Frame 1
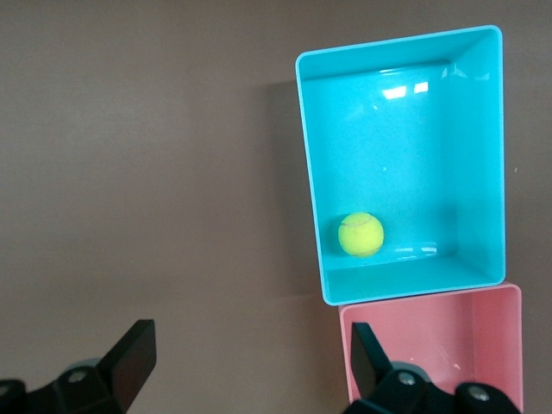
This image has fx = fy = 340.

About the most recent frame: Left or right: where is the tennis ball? right
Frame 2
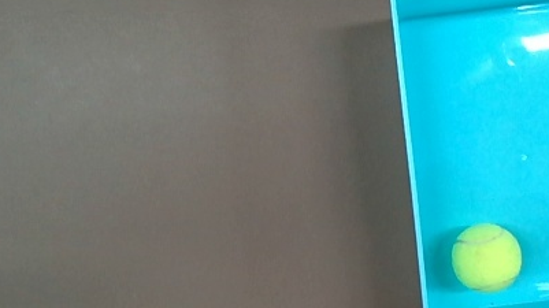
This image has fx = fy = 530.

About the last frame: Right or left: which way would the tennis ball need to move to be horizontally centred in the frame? left
